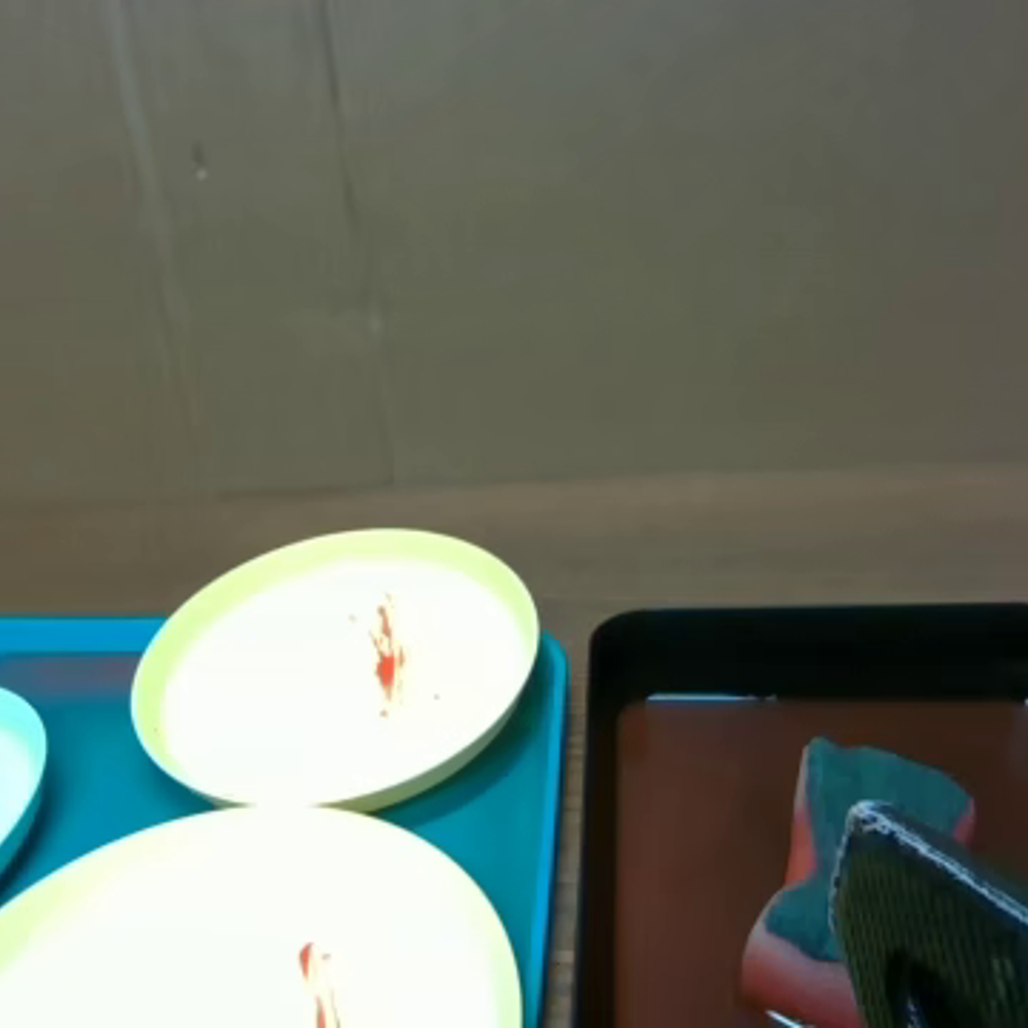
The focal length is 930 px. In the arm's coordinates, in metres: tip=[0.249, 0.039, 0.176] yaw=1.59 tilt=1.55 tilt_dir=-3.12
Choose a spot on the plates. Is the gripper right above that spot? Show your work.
Plates: at (335, 663)
Where the gripper would land: below the image
Offset right in the image ≈ -0.054 m
Offset up in the image ≈ 0.298 m
Image right, in the arm's axes = (cos(yaw), sin(yaw)) = (cos(1.59), sin(1.59)) = (-0.019, 1.000)
Image up, in the arm's axes = (-sin(yaw), cos(yaw)) = (-1.000, -0.019)
Move = offset right * image right + offset up * image up = -0.054 * (-0.019, 1.000) + 0.298 * (-1.000, -0.019) = (-0.297, -0.060) m
New position = tip + move = (0.249, 0.039) + (-0.297, -0.060) = (-0.048, -0.021) m
Length of the move = sqrt((-0.297)^2 + (-0.060)^2) = 0.303 m
Lined up (within 0.02 m)? 0.303 >= 0.02, so no
